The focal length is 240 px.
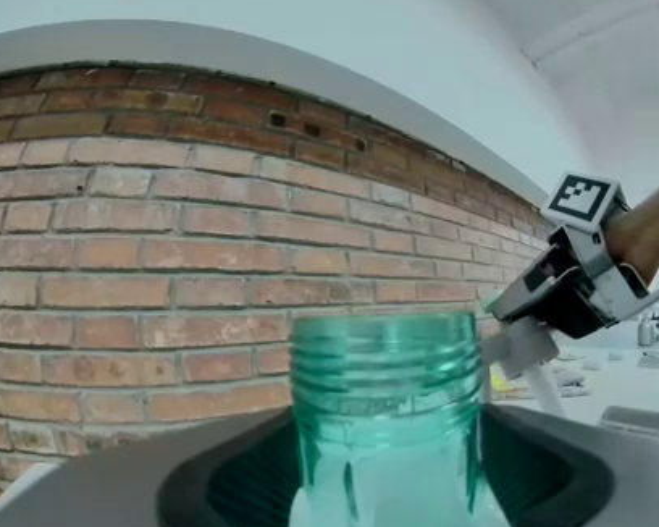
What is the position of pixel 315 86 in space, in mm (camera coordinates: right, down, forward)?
(-45, -360, 463)

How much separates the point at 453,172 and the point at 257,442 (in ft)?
2.689

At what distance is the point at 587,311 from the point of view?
0.535ft

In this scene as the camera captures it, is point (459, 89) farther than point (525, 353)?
Yes

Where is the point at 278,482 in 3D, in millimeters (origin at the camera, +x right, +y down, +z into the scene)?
(-21, 69, 63)

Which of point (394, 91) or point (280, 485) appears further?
point (394, 91)

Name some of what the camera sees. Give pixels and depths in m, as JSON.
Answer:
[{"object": "bottle", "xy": [386, 425], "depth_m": 0.059}]

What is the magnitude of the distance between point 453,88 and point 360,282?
1.908 feet

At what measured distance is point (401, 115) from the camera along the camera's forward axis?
0.516 m

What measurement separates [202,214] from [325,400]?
42.8cm

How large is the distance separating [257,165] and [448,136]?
464mm

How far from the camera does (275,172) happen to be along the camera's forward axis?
478 mm

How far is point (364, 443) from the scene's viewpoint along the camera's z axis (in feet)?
0.197

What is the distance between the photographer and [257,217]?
451 millimetres

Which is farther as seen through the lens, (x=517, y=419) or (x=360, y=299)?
(x=360, y=299)

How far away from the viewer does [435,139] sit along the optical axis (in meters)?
0.579

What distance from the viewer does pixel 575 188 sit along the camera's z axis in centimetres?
16.1

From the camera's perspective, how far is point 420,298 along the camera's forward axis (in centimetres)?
55.1
